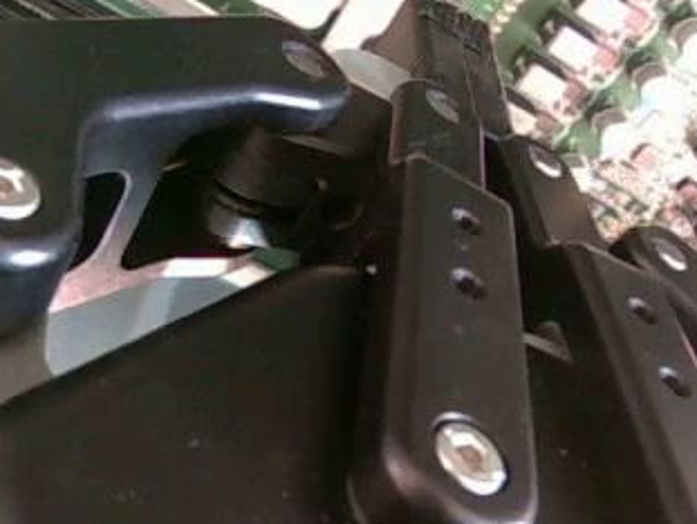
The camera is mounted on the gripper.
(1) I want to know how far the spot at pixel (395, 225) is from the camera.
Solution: 90 millimeters.
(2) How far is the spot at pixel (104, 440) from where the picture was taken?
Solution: 60 millimeters.
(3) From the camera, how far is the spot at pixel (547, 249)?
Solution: 102 millimeters.
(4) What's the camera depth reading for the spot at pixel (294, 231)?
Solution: 112 millimeters.
